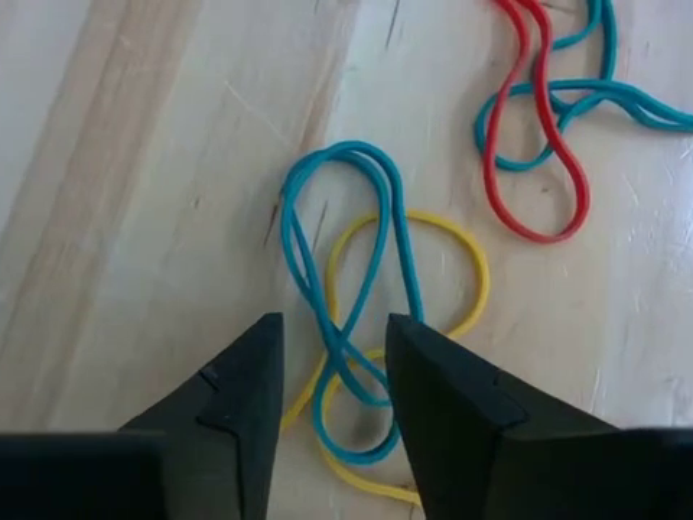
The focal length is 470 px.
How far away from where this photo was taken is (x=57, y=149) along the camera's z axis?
0.112 m

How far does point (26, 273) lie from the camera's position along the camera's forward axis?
10.5cm

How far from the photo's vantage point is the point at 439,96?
0.465ft

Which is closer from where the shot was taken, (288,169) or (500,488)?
(500,488)

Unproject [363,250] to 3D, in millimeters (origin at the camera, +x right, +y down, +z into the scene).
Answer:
(4, -2, 127)

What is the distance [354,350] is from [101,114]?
0.293ft

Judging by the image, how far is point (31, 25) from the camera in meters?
0.116

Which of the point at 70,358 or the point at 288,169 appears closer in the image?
the point at 70,358

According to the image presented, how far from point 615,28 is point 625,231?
0.069m

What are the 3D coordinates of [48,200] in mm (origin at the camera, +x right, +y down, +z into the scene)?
(-74, -15, 109)

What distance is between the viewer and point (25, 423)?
0.326 ft

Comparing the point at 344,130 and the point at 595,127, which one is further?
the point at 595,127

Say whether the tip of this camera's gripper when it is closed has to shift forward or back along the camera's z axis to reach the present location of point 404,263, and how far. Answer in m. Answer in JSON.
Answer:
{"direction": "forward", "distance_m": 0.018}

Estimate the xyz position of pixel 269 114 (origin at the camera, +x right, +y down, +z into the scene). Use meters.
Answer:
(-0.021, -0.040, 0.128)

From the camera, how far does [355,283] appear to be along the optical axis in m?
0.125

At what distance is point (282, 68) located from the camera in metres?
0.132

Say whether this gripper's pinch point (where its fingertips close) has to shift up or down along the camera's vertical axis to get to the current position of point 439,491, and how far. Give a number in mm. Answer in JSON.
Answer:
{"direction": "down", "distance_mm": 21}

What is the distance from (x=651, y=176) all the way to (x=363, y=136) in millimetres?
92

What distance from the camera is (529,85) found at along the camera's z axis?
14.8 cm

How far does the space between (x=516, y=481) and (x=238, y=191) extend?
0.298 ft

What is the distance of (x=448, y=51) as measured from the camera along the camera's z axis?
0.478ft

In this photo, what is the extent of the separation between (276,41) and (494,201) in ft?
0.252

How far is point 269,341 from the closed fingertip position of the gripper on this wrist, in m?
0.027

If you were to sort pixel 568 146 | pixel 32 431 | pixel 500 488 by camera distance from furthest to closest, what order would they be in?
pixel 568 146, pixel 32 431, pixel 500 488

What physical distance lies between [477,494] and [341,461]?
0.173ft

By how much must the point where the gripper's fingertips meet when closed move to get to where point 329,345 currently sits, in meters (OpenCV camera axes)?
(-0.004, 0.003, 0.009)

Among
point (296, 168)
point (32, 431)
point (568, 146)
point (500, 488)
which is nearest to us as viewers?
point (500, 488)
